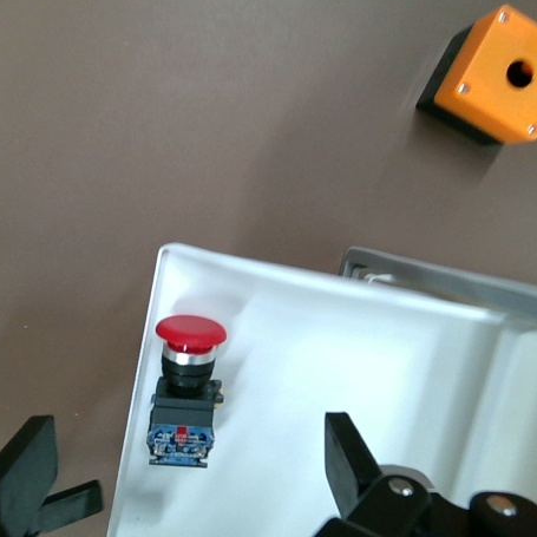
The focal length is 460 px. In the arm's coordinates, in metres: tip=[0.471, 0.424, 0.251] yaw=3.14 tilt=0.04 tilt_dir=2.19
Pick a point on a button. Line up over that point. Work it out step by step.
Button: pixel (187, 388)
Spot straight below the gripper: (194, 349)
Offset right in the picture: about -0.004 m
Offset up in the picture: about -0.025 m
Picture right, in the arm's axes = (cos(yaw), sin(yaw)) = (cos(3.14), sin(3.14)) = (-1.000, 0.002)
Picture up, in the arm's axes = (-sin(yaw), cos(yaw)) = (-0.002, -1.000)
Move = offset right * picture right + offset up * picture up = -0.004 * (-1.000, 0.002) + (-0.025) * (-0.002, -1.000) = (0.004, 0.025) m
Target = tip + move = (0.471, 0.424) + (0.004, 0.025) = (0.475, 0.449) m
Distance to move = sqrt(0.004^2 + 0.025^2) = 0.025 m
Lined up before the move (within 0.02 m)? 0.025 >= 0.02, so no
